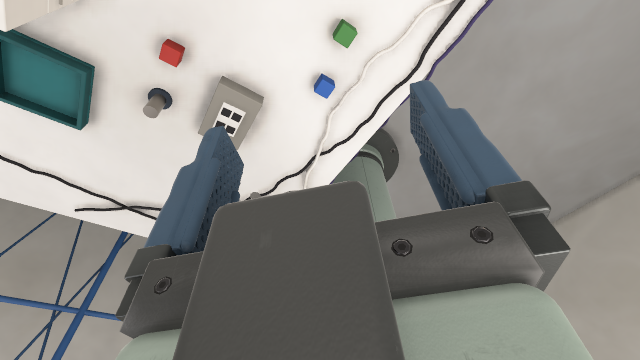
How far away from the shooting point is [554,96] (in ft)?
4.585

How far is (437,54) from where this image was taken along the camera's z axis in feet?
1.647

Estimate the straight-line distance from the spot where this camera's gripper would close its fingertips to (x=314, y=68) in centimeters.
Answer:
39.2

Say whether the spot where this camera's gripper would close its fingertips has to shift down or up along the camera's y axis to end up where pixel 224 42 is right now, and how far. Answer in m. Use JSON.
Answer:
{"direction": "up", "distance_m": 0.195}

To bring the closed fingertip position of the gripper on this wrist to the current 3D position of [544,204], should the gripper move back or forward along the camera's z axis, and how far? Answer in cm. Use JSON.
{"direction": "back", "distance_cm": 7.9}

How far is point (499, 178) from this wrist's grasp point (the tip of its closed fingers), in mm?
91

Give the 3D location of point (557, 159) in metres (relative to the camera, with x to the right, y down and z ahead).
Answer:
(1.359, -0.117, 1.676)

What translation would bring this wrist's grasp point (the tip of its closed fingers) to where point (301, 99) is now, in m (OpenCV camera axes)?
(-0.034, -0.123, 0.394)

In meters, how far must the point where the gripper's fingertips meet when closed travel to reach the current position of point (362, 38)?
0.389

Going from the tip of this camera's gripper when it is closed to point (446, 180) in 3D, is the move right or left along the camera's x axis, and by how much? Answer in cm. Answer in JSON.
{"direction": "right", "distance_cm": 4.8}

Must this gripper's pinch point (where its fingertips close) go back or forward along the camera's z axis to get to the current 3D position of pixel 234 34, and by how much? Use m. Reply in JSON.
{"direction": "forward", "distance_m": 0.312}

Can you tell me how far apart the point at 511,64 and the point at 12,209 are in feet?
8.677

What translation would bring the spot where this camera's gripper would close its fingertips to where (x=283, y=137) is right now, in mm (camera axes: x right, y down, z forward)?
(-75, -60, 451)

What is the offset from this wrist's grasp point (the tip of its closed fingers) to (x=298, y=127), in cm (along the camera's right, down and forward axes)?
(-4.3, -7.8, 43.6)

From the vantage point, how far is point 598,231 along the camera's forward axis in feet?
6.071

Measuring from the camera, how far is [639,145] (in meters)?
1.628

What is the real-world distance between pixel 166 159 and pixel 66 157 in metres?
0.205

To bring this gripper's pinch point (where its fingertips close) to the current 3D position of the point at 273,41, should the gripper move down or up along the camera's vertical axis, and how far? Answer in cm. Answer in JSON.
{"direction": "up", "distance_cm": 19.8}

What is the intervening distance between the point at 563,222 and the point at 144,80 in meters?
2.552

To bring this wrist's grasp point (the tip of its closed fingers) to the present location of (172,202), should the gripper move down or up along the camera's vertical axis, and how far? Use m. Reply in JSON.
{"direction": "down", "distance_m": 0.037}
